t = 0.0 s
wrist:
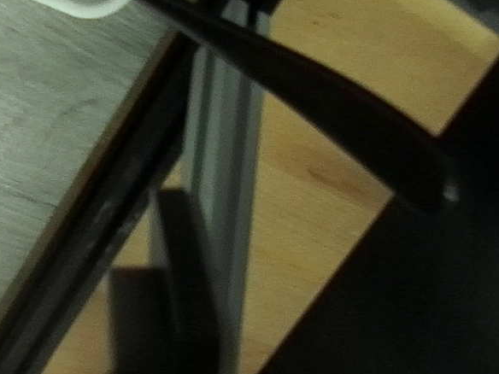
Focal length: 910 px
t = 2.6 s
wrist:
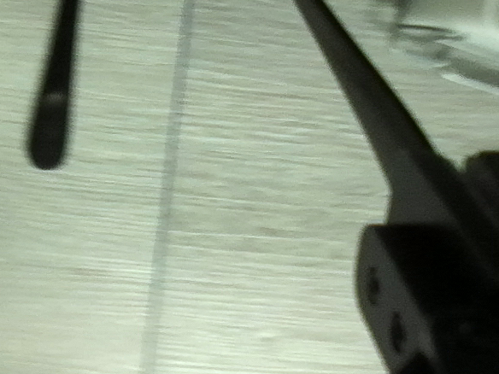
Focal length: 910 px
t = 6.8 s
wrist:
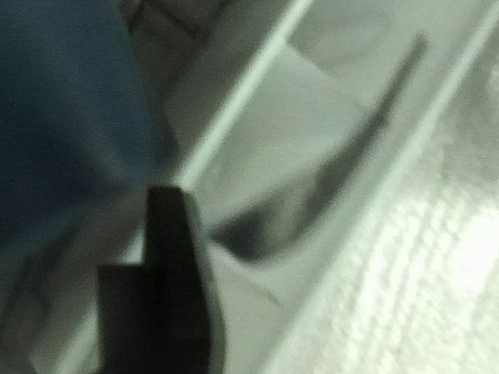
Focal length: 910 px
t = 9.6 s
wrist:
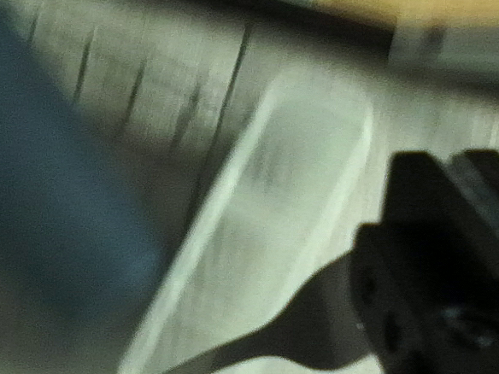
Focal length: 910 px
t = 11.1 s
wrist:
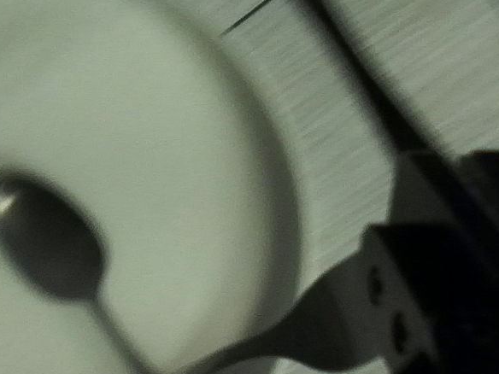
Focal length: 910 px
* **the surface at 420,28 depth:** 404 millimeters
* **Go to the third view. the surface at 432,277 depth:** 355 millimeters
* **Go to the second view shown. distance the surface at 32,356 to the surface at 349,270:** 182 millimeters
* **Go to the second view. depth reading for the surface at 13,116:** 459 millimeters
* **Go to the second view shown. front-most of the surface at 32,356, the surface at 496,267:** the surface at 496,267
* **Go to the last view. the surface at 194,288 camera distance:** 411 millimeters
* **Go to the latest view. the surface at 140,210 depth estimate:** 412 millimeters
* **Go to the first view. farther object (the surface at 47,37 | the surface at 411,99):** the surface at 411,99
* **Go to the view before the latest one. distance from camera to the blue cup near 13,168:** 341 millimeters
